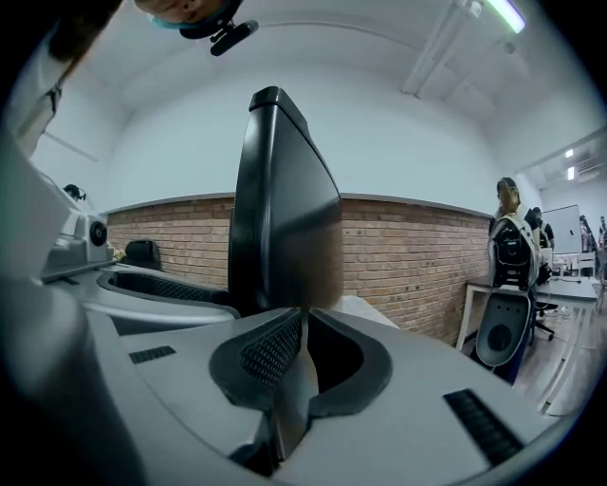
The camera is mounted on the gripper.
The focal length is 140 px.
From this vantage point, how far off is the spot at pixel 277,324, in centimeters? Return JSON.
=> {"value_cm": 7.6}
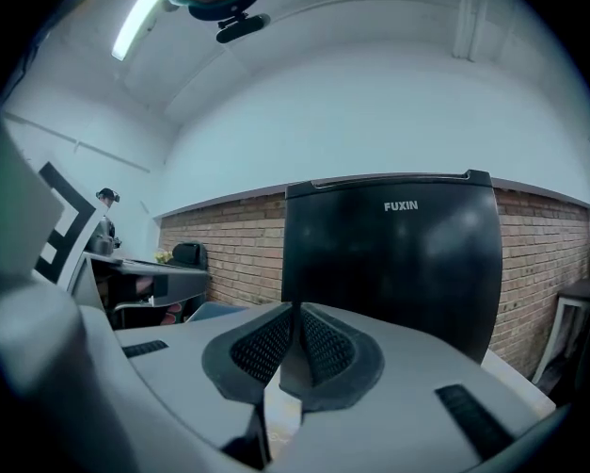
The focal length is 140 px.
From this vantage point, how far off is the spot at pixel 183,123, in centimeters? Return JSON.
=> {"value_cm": 175.8}
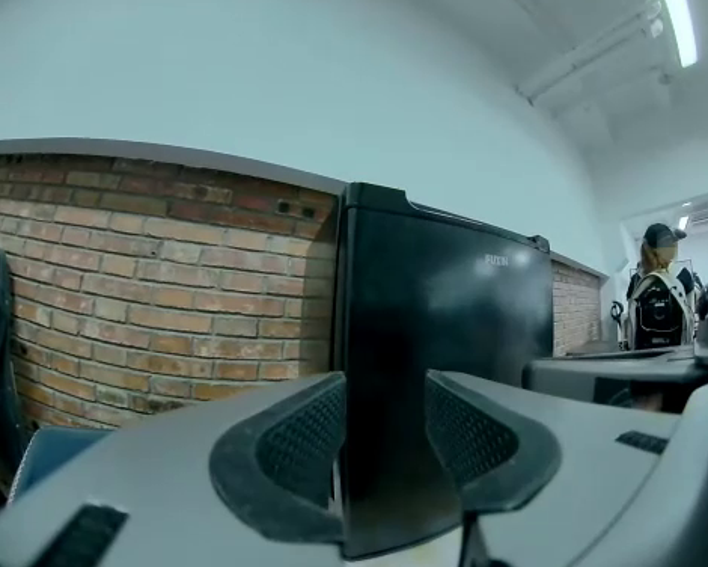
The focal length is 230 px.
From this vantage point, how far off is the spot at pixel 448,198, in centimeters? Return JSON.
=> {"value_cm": 72.0}
